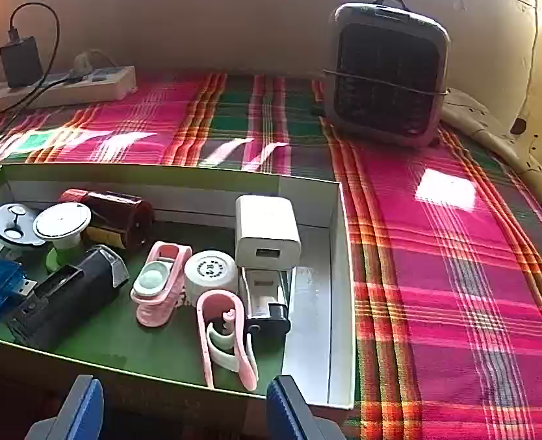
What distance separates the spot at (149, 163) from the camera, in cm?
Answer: 32 cm
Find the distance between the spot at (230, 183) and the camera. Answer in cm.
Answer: 25 cm
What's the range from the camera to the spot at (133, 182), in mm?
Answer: 253 mm
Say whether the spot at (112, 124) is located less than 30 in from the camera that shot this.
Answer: Yes
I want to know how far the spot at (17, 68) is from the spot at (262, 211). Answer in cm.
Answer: 44 cm
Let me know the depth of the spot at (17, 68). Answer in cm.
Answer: 44 cm
